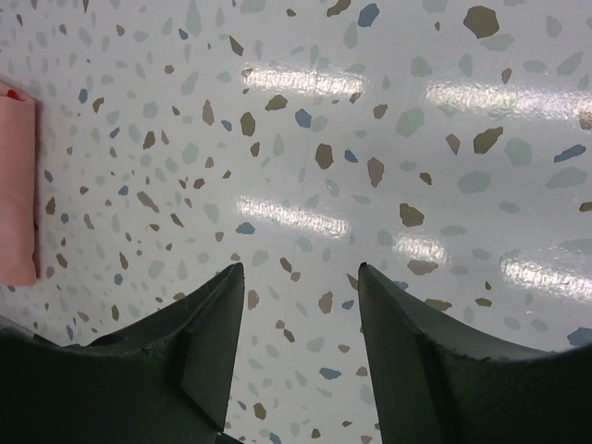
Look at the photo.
(1) does the gripper need to shift left to line up with the pink cloth at (17, 106)
Solution: yes
(2) Distance the end effector must still advance to come level with the pink cloth at (17, 106)? Measure in cm.
Solution: 24.9 centimetres
